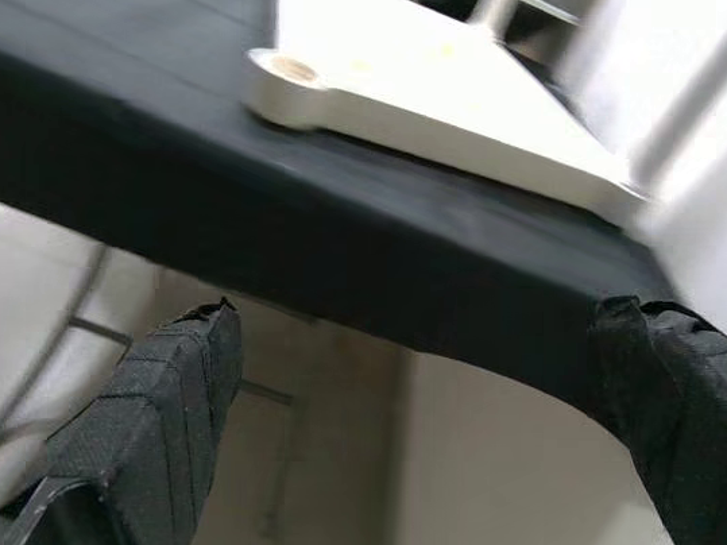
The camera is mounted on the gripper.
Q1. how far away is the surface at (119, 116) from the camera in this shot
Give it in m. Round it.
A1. 0.34 m

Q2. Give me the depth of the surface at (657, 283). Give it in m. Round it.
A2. 0.45 m

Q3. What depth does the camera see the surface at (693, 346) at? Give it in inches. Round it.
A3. 3 in

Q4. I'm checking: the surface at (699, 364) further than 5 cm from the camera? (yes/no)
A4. yes

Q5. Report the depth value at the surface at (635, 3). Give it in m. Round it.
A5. 0.79 m

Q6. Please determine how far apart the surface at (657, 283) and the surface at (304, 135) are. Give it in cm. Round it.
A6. 31 cm

